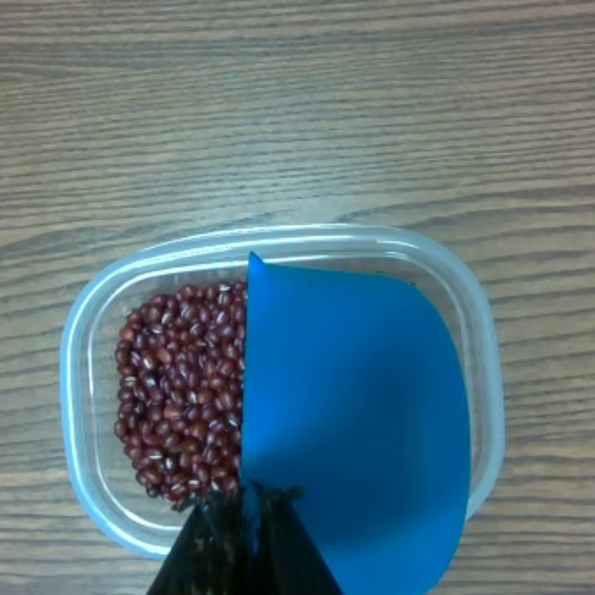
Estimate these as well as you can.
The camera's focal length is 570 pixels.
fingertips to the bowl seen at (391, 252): 13.9 cm
